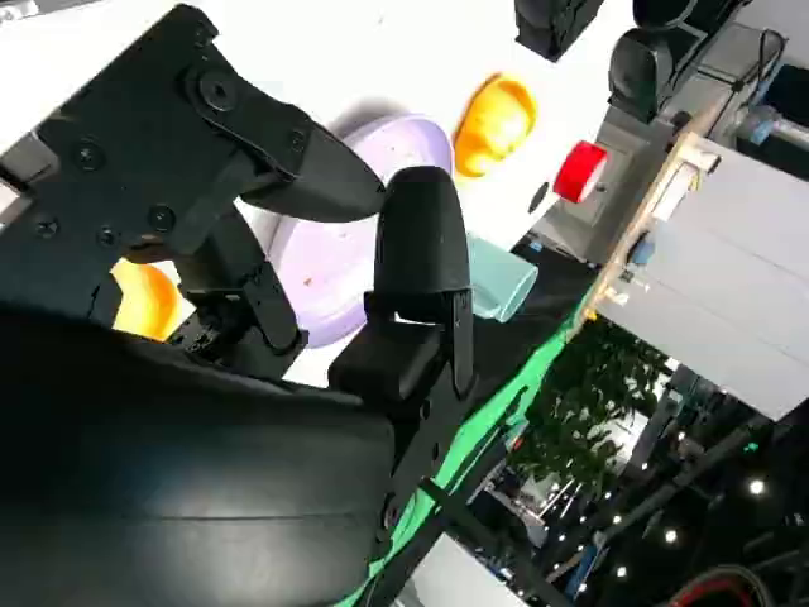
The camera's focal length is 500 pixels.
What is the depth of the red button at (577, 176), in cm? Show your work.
Actual size ~ 9.6 cm
Opposite edges: (566, 199), (594, 143)
Size in the image = sqrt((594 - 566)**2 + (199 - 143)**2) = 63 px
Depth = focal length * actual size / size in the image = 500 * 9.6 / 63 = 76.2 cm
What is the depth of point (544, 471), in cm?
387.0
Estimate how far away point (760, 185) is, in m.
1.898
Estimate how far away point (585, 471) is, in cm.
394.9
